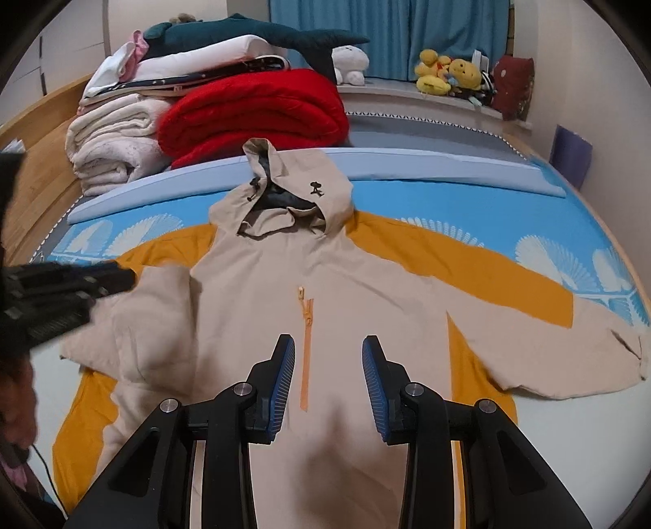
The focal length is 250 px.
i need the depth for the point at 224,75 510 mm
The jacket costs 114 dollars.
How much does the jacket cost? The jacket costs 114 dollars.
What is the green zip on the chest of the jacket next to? The chest zip is orange, not green.
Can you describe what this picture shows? A beige and mustard-yellow jacket is spread out in front of black gripper fingers, with a stack of folded fabrics, some soft toys and a blue curtain behind it.
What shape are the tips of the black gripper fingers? They taper to narrow, pointed tips.
whats closer to the camera the point at 503,443 or the zip at pixel 305,350 The point at 503,443
